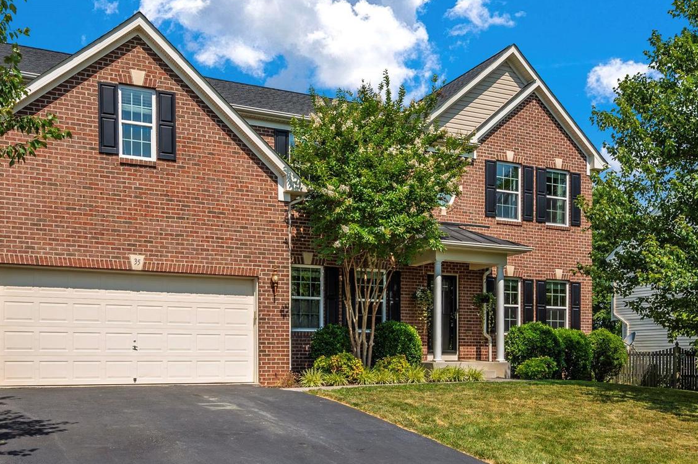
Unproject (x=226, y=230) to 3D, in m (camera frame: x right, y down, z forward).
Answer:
(-2.76, -0.03, 17.73)

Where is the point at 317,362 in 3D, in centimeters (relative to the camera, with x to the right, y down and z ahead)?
(-72, 297, 1815)

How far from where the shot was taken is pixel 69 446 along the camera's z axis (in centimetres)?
1001

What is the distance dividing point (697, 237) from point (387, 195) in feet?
20.7

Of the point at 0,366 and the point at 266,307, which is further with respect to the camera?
the point at 266,307

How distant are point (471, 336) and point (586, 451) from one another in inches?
415

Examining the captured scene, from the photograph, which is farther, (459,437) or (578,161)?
(578,161)

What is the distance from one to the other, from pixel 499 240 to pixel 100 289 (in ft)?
36.1

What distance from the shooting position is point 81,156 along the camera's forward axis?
16.3m

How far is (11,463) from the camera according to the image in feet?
29.7

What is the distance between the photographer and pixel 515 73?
84.6ft

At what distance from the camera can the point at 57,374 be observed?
1586 cm

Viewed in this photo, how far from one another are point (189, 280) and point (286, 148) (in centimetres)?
571

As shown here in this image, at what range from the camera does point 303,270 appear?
19.3m

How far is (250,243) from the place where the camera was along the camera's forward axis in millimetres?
18065

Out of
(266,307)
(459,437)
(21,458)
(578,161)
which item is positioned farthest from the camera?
(578,161)

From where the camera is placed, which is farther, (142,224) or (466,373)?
(466,373)

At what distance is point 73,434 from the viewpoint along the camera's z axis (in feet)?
35.2

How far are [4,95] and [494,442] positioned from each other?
26.9 feet

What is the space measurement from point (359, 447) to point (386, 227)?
24.0 feet

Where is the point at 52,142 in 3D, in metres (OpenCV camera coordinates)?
(-5.97, -1.80, 15.84)

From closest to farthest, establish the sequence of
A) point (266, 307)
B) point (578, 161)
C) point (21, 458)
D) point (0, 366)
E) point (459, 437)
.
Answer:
point (21, 458) → point (459, 437) → point (0, 366) → point (266, 307) → point (578, 161)

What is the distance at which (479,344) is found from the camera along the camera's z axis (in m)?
22.3
